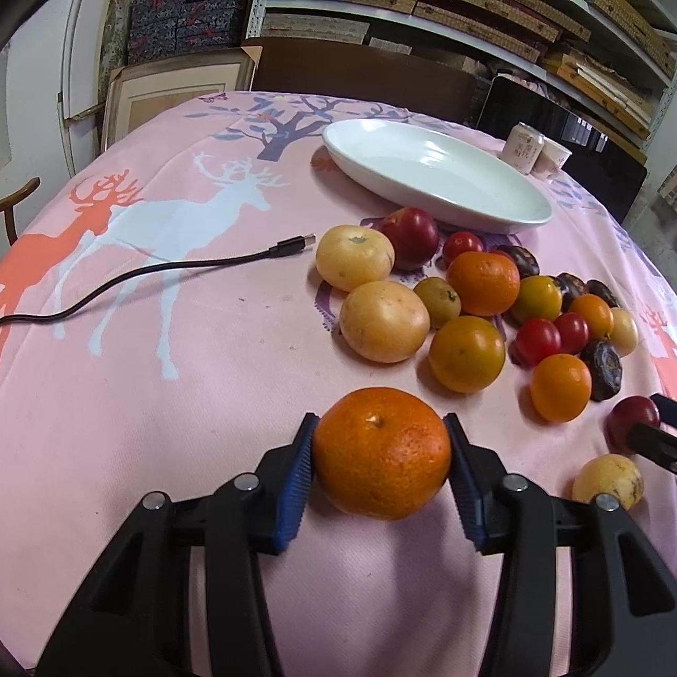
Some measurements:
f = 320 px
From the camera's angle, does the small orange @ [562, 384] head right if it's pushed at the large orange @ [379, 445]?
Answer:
no
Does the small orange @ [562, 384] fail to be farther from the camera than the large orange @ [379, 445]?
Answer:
no
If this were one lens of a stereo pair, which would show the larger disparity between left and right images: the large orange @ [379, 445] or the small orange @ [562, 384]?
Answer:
the large orange
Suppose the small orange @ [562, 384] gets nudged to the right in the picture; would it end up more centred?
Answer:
no
